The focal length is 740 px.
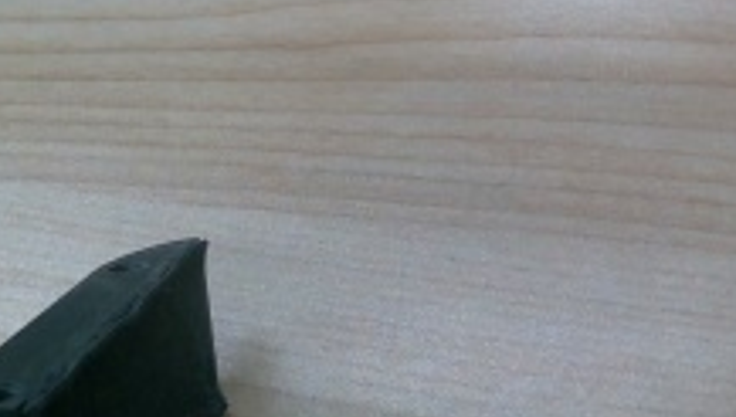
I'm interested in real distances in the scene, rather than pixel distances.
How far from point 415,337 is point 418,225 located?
0.018m

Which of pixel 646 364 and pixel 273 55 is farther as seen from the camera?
pixel 273 55

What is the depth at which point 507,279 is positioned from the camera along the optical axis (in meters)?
0.107

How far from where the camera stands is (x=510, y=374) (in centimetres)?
9.9

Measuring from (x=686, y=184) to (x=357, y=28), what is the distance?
0.207 feet

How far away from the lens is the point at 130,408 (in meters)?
0.073

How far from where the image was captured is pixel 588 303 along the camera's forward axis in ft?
0.338

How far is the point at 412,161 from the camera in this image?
0.389 ft

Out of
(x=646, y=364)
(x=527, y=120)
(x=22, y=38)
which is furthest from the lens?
(x=22, y=38)

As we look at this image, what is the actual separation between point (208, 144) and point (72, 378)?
65mm

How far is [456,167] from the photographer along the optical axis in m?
0.117

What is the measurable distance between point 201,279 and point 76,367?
2.3cm

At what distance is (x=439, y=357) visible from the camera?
10.2cm

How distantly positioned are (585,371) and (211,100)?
2.97 inches

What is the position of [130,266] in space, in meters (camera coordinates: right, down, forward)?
(-0.025, 0.006, 0.083)

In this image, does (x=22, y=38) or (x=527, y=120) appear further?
(x=22, y=38)

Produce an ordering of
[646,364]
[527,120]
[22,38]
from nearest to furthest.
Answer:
[646,364], [527,120], [22,38]

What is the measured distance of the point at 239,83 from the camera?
0.427 feet

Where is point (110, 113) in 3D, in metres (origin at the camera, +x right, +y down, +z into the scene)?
(-0.042, -0.016, 0.130)

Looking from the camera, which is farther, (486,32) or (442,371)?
(486,32)

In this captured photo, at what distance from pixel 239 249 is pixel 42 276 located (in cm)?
2.9

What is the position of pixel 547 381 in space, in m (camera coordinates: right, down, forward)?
(0.025, 0.024, 0.098)

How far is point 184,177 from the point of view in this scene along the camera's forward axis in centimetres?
12.2
